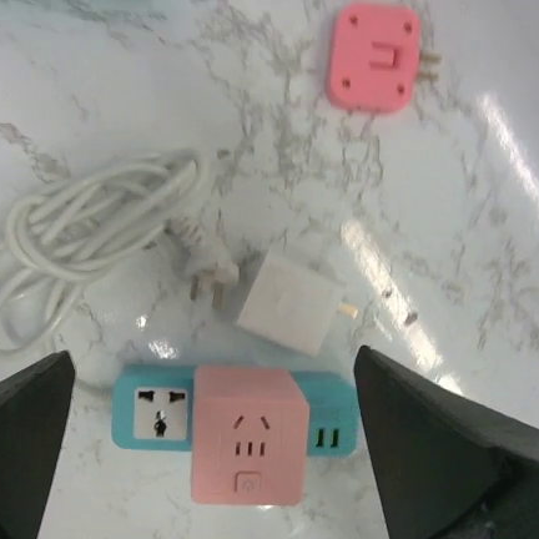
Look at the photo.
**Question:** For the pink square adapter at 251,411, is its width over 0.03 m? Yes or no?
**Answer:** yes

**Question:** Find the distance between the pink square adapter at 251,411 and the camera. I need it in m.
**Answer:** approximately 0.249 m

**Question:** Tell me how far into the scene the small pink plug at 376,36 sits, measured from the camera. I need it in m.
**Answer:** approximately 0.311 m

